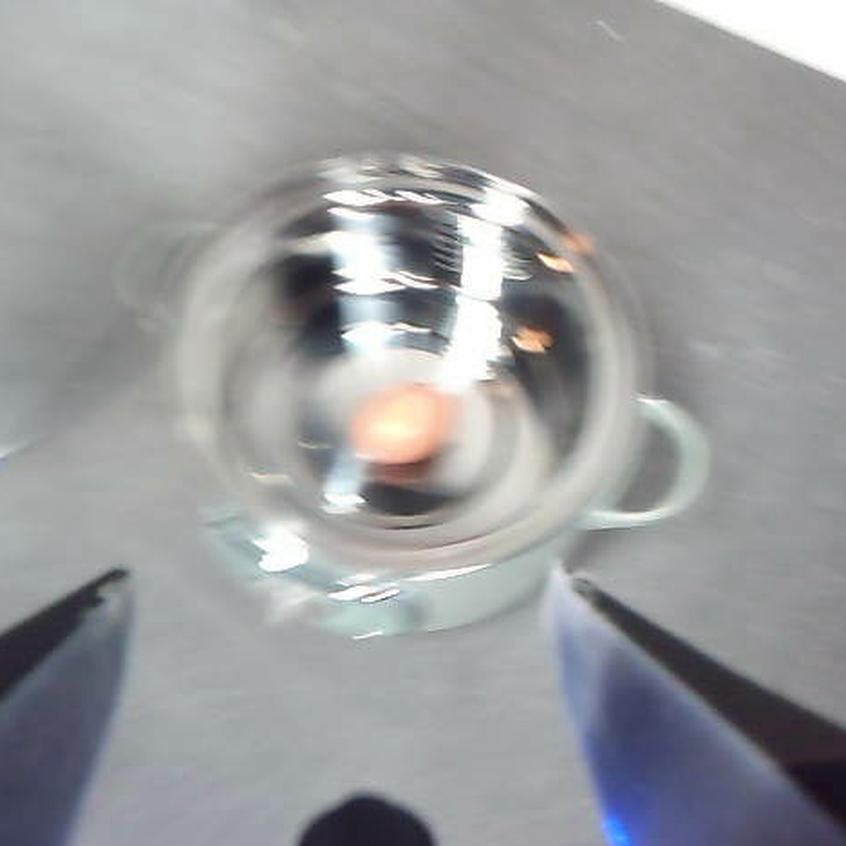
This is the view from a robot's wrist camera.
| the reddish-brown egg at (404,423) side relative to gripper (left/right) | Right |
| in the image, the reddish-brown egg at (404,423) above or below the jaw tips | Above |
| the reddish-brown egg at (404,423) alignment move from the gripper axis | 2.8 centimetres right, 8.8 centimetres down |
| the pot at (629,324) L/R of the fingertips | Right |
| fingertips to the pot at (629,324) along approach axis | 28.1 centimetres |
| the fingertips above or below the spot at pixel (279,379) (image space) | Below |
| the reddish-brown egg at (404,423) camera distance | 45.5 centimetres |
